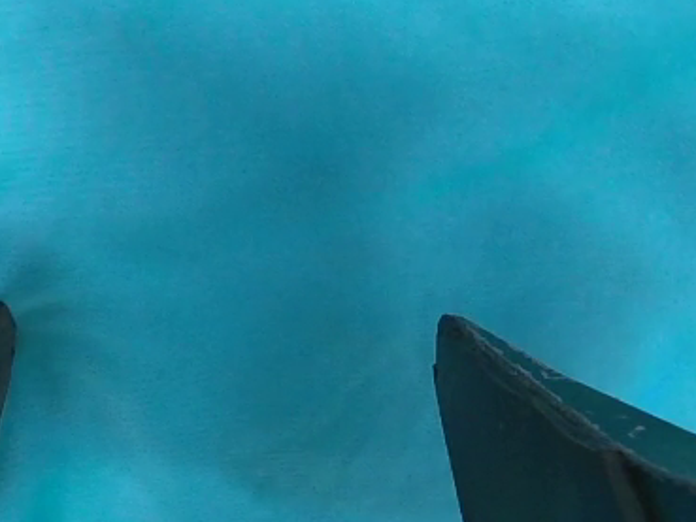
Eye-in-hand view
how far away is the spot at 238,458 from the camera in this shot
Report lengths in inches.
The range from the camera to the spot at 238,458 is 6.7 in.

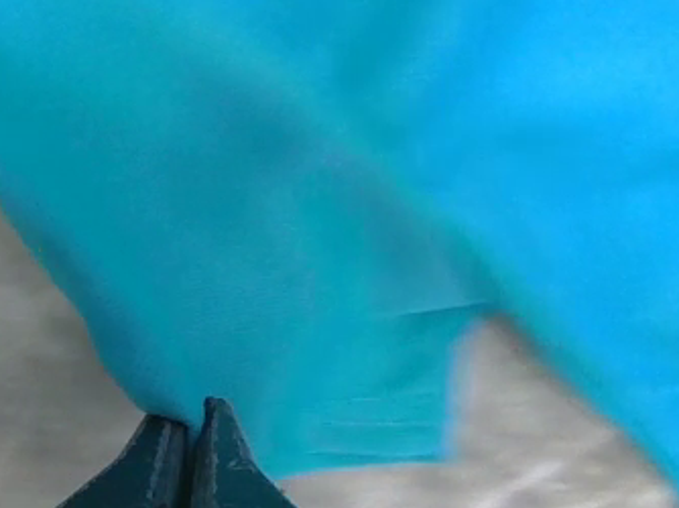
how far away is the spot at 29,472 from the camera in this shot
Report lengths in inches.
The range from the camera to the spot at 29,472 is 7.5 in.

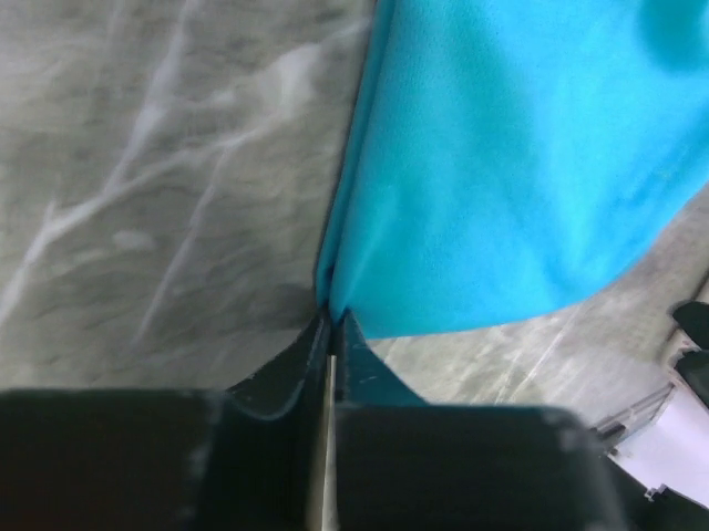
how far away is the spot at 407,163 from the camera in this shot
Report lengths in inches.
The range from the camera to the spot at 407,163 is 5.2 in.

